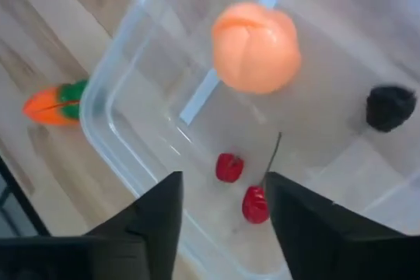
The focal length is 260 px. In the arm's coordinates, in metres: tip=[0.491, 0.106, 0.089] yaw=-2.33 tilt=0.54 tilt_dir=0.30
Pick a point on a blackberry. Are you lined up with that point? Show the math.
Blackberry: pixel (390, 107)
Going straight down, the gripper lands at: (277, 154)
Error right in the image: about 0.065 m
Error up in the image: about 0.034 m
Image right, in the arm's axes = (cos(yaw), sin(yaw)) = (cos(-2.33), sin(-2.33)) = (-0.688, -0.725)
Image up, in the arm's axes = (-sin(yaw), cos(yaw)) = (0.725, -0.688)
Move = error right * image right + error up * image up = 0.065 * (-0.688, -0.725) + 0.034 * (0.725, -0.688) = (-0.020, -0.071) m
Goal = tip + move = (0.491, 0.106) + (-0.020, -0.071) = (0.471, 0.035) m
Distance to move = sqrt((-0.020)^2 + (-0.071)^2) = 0.074 m
Lined up (within 0.02 m)? 0.074 >= 0.02, so no
